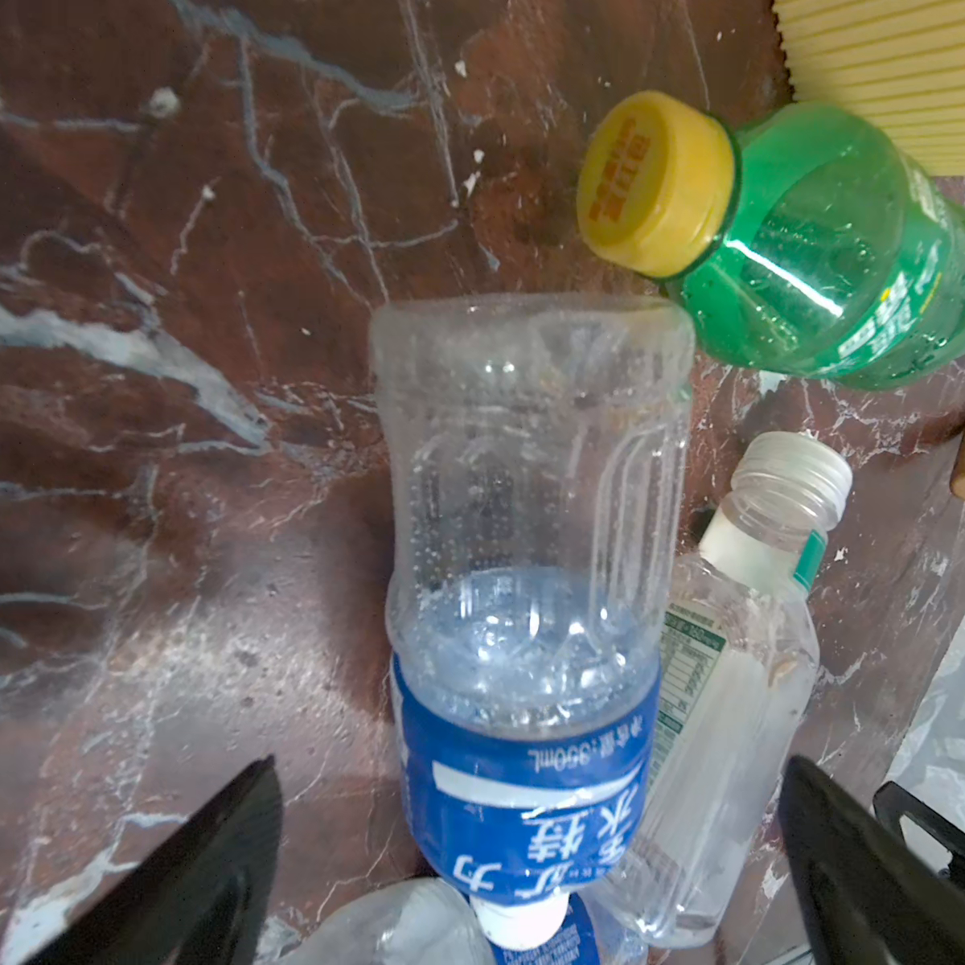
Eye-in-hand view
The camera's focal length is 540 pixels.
(1) A card covers exactly one half of the image, left or right. Which half must it be if the green bottle seen at (828, 269) is hidden?
Solution: right
(2) Putting the yellow cap seen at (656, 178) into the spot the green bottle seen at (828, 269) currently occupies means moving it which way in the image, left or right?
Solution: right
